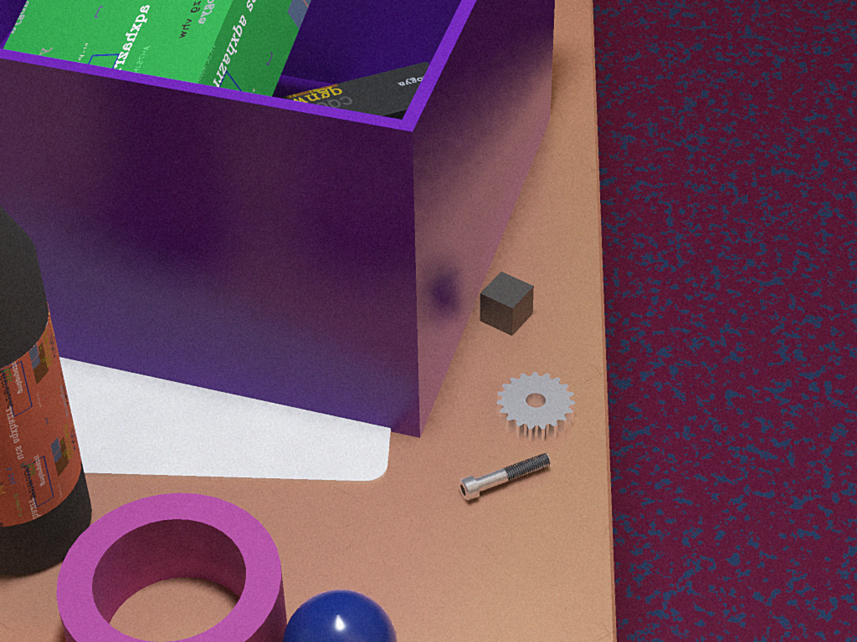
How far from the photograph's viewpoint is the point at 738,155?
2.400 metres

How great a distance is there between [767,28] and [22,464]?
186.3 centimetres

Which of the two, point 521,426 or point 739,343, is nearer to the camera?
point 521,426

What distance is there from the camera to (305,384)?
3.438 feet

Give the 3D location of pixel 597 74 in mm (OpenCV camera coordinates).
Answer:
(229, -333, 2526)

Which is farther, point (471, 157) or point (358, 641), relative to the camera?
point (471, 157)

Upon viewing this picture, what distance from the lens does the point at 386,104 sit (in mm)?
1108

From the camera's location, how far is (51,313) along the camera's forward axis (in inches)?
42.17

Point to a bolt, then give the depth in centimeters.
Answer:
[501,476], 101.8 centimeters

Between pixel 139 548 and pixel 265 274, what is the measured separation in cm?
15.9

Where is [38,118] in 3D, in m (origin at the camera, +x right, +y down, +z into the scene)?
(-0.202, -0.105, 0.965)

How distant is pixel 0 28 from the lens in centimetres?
131.3

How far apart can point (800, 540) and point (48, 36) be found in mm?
1135

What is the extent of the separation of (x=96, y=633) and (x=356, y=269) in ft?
0.747

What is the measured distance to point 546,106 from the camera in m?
1.234

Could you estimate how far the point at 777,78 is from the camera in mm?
2514

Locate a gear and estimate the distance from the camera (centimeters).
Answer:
[535, 418], 104.6 centimeters

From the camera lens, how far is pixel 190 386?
1.078m

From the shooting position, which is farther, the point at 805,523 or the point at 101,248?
the point at 805,523
